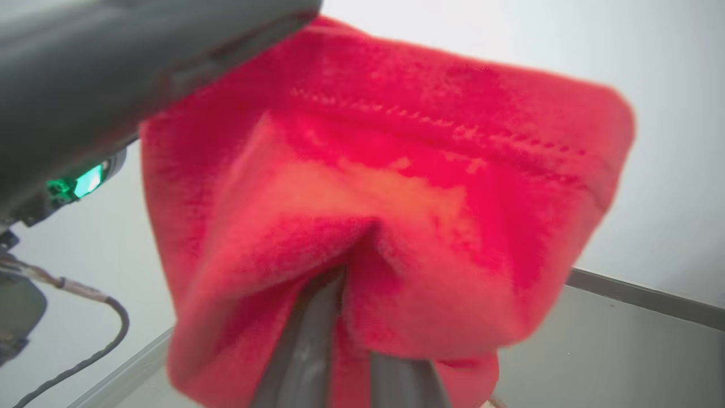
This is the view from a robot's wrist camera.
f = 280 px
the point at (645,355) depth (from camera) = 16.9 inches
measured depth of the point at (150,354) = 23.5 inches
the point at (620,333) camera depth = 18.5 inches
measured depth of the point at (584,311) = 20.7 inches
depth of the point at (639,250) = 17.7 inches
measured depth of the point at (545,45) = 16.4 inches
